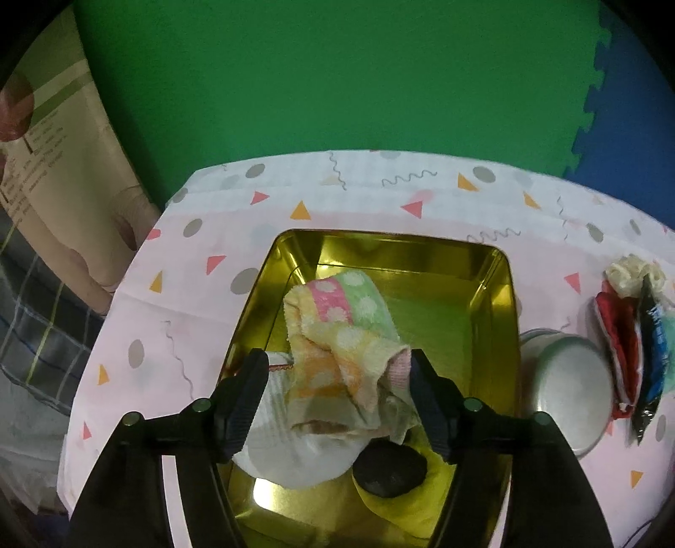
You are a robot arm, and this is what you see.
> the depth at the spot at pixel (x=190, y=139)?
That's 0.355 m.
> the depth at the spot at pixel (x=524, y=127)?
That's 0.225 m.
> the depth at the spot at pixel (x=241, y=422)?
That's 0.078 m.
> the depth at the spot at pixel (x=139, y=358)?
That's 0.211 m.
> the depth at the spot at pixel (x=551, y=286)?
That's 0.184 m.
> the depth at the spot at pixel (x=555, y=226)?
That's 0.215 m.
